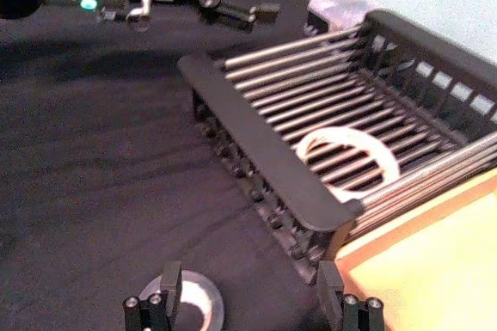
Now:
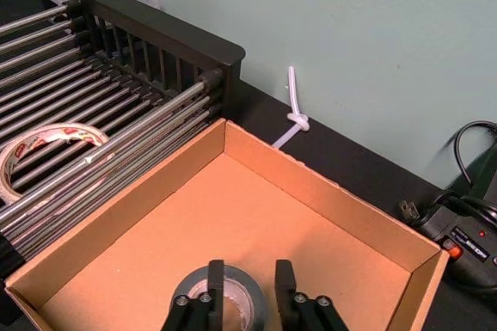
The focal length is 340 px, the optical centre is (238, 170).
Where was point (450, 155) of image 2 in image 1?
out of view
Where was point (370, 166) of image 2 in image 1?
out of view
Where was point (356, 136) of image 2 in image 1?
out of view
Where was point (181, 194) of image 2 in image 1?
[448, 222]
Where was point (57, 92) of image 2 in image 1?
[327, 99]
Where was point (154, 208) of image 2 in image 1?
[423, 227]
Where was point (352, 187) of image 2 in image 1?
out of view
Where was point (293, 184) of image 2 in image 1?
out of view
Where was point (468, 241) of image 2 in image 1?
out of view
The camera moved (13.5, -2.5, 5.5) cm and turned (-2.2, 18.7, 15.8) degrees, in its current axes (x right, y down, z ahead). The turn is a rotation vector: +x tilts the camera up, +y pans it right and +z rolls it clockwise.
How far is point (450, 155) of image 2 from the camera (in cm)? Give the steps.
In image 1: out of view, so can't triangulate
Estimated depth ≈ 29.9 cm
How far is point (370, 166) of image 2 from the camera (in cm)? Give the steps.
In image 1: out of view, so can't triangulate
Estimated depth ≈ 32.7 cm
